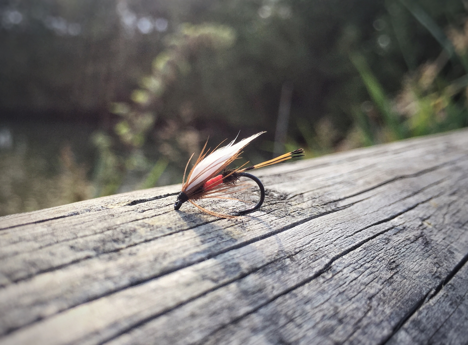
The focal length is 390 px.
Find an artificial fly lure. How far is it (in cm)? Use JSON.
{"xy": [223, 175], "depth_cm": 7.0}
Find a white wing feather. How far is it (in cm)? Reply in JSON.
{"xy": [216, 161], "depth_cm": 6.8}
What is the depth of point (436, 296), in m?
0.059
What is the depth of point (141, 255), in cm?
5.3
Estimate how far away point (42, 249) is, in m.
0.051
